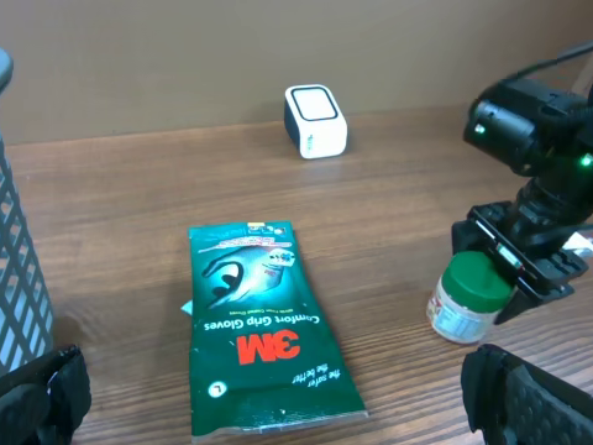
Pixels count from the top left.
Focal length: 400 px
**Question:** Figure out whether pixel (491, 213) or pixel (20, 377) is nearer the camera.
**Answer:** Pixel (20, 377)

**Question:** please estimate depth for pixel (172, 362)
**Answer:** About 39.9 centimetres

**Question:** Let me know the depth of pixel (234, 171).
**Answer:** About 66.6 centimetres

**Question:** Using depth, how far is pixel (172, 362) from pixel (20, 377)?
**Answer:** About 35.3 centimetres

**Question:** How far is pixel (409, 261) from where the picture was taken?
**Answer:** About 53.7 centimetres

